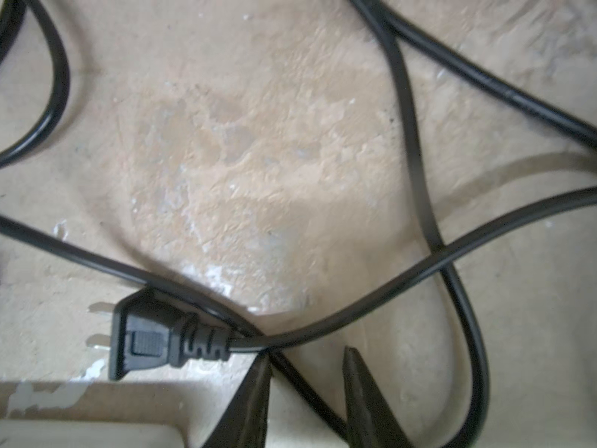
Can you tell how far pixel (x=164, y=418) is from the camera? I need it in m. 0.106 meters
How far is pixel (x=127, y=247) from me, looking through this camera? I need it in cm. 10.6 centimeters
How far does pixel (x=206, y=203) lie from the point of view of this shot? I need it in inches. 4.0 inches
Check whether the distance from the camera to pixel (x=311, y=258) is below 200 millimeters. yep
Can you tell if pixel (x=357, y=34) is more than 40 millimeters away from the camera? yep
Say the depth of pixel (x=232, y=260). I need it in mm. 101 millimeters
